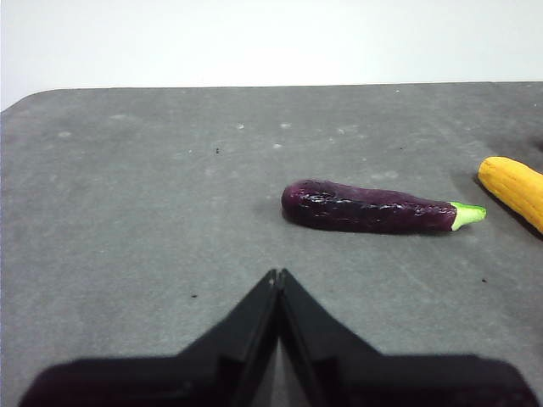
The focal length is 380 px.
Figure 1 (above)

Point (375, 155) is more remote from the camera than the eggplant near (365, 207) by 14 centimetres.
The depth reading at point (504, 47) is 71 centimetres.
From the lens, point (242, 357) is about 8 centimetres away.
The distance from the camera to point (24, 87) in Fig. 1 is 68 centimetres.
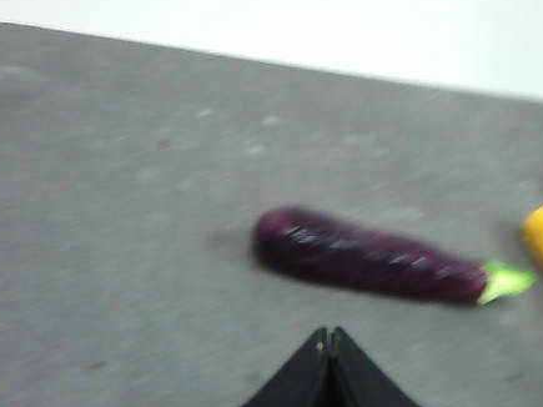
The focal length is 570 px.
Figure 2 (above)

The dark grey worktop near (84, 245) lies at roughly 35 centimetres from the camera.
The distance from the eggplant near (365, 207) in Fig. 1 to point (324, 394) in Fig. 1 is 28 centimetres.
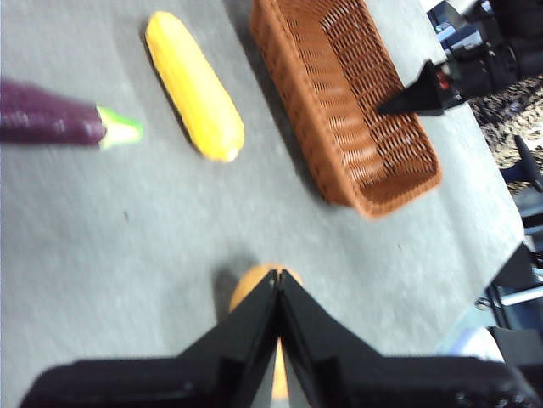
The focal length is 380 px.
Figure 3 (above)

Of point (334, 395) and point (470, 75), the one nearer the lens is point (334, 395).
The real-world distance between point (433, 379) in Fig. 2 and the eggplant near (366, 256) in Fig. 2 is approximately 8 centimetres.
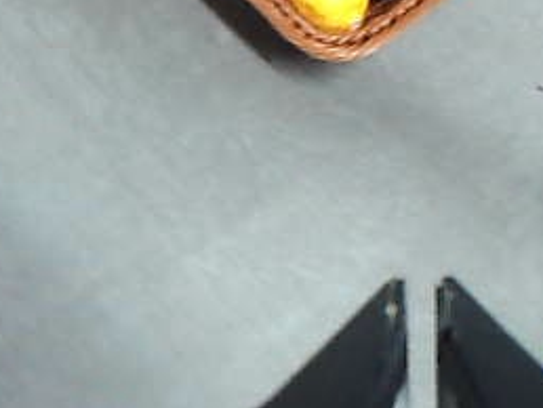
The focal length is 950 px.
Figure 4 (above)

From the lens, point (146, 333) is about 51 centimetres away.
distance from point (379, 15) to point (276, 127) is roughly 10 centimetres
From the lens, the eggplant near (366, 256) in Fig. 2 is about 34 centimetres away.
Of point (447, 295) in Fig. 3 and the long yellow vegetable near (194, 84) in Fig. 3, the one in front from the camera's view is the long yellow vegetable near (194, 84) in Fig. 3.
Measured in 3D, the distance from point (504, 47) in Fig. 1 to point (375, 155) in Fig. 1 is 44 centimetres.
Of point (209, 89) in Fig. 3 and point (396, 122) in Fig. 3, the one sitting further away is point (396, 122) in Fig. 3.
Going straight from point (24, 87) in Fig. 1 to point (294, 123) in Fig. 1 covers 49 centimetres.
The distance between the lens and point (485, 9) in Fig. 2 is 71 centimetres.
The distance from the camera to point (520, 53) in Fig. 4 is 62 centimetres.
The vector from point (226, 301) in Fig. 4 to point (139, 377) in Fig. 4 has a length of 6 centimetres.
